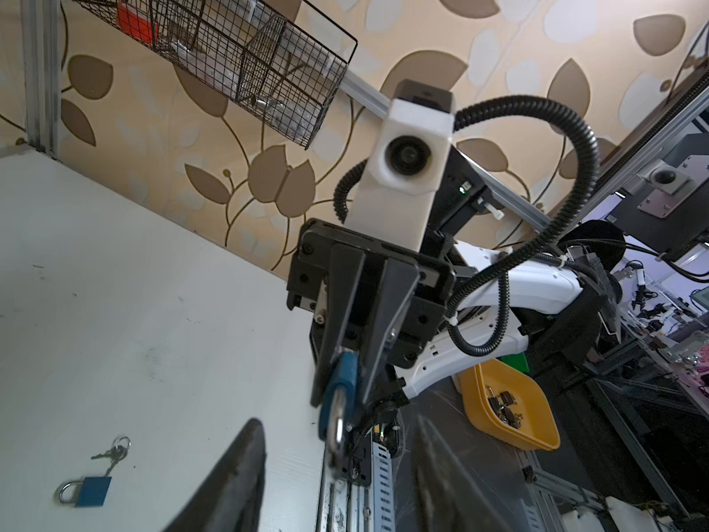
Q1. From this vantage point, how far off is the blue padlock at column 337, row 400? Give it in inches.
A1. Approx. 4.1 inches

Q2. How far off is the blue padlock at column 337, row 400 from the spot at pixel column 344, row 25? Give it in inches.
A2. Approx. 22.6 inches

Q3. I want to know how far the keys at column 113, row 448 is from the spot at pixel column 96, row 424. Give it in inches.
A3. Approx. 1.4 inches

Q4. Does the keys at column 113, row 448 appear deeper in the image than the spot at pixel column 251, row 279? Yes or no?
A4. No

